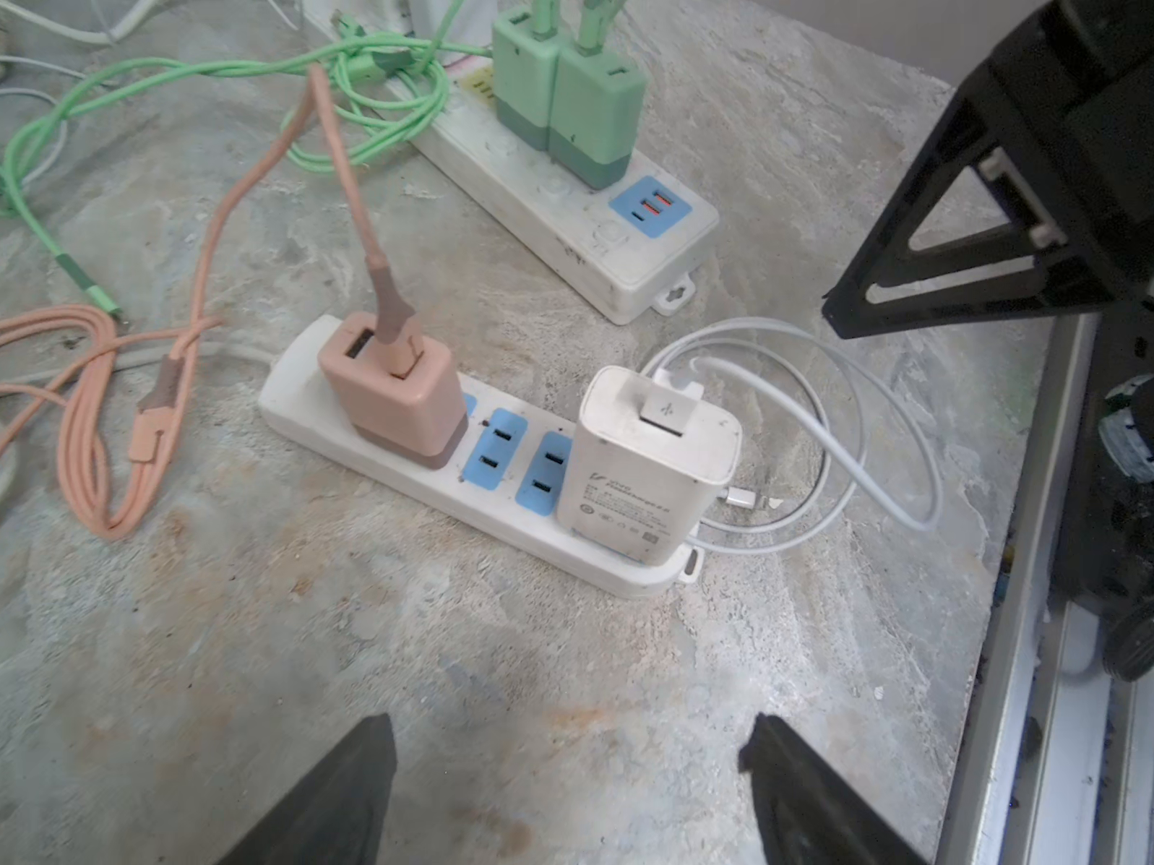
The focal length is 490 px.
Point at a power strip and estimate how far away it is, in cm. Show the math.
Position in the image: (495, 485)
Edge pixels: (462, 520), (519, 399)
Size in the image = sqrt((519 - 462)^2 + (520 - 399)^2) = 134 px
Actual size: about 5.3 cm
Depth = focal length * actual size / size in the image = 490 * 5.3 / 134 = 19.4 cm
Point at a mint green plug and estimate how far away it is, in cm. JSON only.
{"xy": [524, 49], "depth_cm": 23.7}
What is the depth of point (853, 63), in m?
0.39
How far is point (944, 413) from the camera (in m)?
0.26
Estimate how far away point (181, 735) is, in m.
0.17
